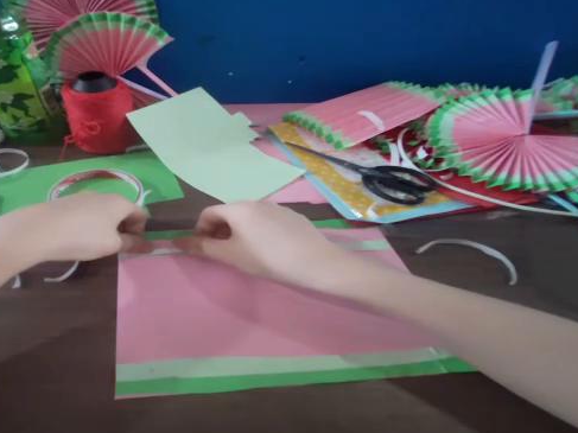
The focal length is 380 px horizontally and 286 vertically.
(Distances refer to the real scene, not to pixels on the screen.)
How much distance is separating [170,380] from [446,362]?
16.4cm

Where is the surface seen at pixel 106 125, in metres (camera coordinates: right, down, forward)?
(-0.167, -0.115, 0.320)

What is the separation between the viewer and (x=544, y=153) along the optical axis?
40.4cm

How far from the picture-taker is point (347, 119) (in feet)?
1.366

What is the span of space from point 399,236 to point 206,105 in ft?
0.806

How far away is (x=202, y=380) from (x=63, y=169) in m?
0.271

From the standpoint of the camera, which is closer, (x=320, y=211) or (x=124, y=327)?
(x=124, y=327)

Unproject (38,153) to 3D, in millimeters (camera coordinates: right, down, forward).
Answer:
(-263, -89, 347)

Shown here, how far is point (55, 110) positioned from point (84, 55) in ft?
0.255

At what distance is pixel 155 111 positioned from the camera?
0.351 m

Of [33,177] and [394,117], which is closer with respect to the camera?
[33,177]

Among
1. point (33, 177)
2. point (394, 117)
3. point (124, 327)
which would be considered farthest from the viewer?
point (394, 117)

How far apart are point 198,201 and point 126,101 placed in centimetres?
14.7

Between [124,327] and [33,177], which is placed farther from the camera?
[33,177]

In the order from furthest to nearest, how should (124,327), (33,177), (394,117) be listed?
(394,117), (33,177), (124,327)

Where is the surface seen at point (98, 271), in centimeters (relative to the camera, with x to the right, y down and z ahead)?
(-13.8, 5.6, 25.7)

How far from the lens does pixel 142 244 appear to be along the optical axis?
266mm

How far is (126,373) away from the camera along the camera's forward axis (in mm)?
213

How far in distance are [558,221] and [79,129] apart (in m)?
0.428

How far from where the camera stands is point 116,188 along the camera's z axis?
32.0cm

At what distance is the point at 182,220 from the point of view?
1.011 ft

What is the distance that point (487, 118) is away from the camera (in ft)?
1.382

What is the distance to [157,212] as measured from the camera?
31.3 cm
